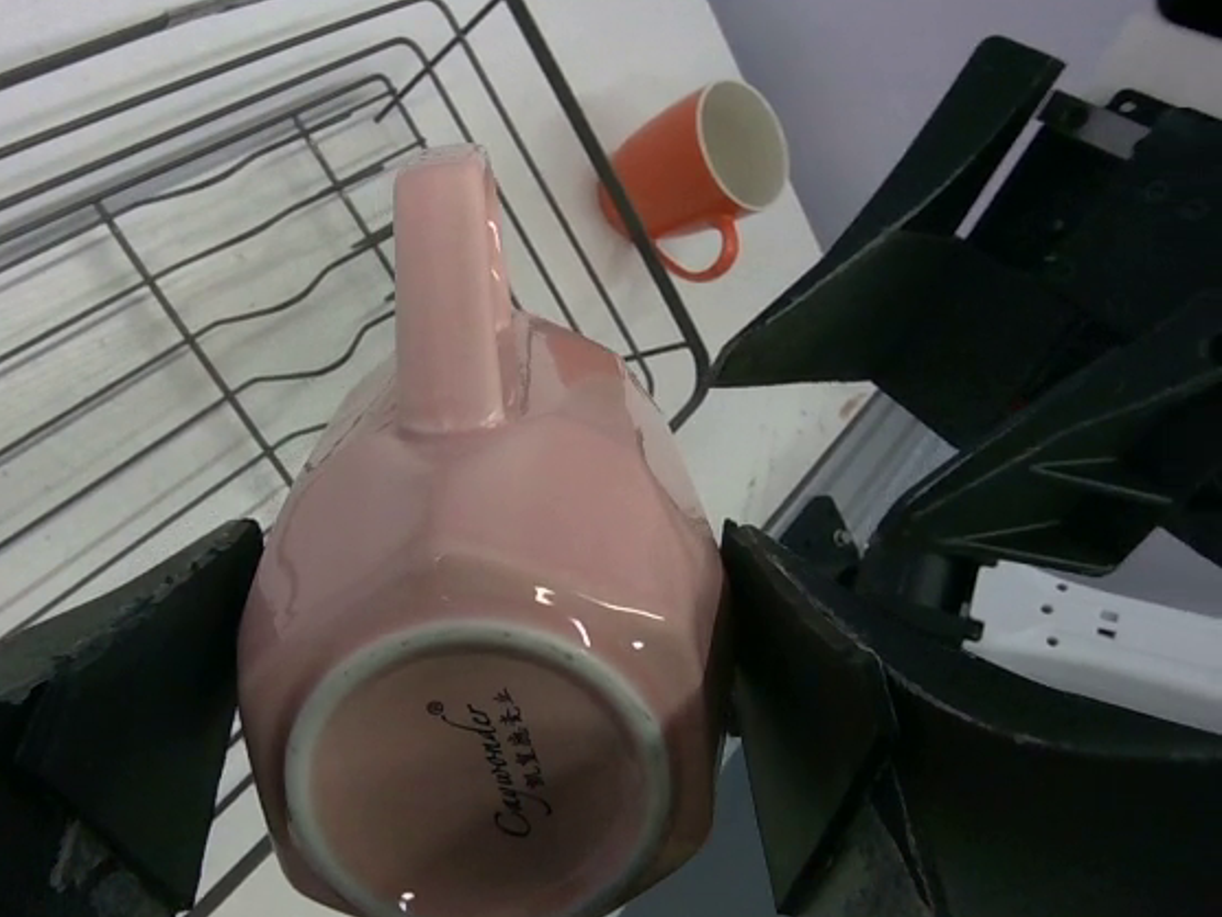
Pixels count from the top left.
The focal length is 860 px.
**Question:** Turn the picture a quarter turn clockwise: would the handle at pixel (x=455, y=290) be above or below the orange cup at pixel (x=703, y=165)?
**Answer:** above

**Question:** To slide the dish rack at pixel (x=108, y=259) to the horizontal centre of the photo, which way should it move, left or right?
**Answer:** right

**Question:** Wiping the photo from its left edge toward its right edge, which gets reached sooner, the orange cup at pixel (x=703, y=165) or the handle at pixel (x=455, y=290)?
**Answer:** the handle

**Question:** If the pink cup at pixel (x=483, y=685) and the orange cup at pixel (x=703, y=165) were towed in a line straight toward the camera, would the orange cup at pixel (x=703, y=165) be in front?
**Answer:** no

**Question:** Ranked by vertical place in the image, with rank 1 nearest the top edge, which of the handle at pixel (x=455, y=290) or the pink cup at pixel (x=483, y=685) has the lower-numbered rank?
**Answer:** the handle

